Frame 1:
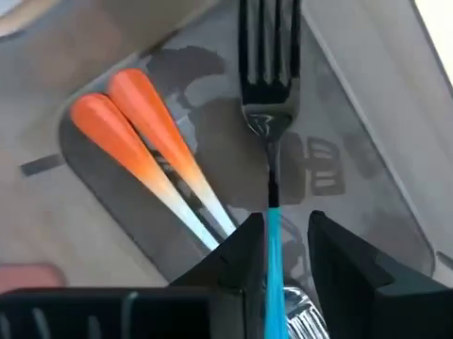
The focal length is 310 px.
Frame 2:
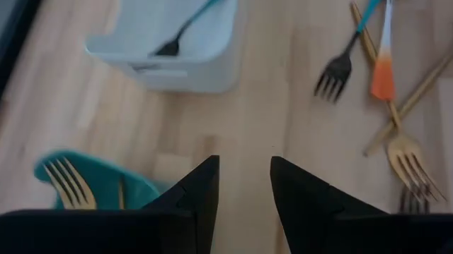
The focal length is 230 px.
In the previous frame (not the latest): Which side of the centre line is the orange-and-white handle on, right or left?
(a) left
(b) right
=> (a)
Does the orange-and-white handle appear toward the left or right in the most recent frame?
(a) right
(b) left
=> (a)
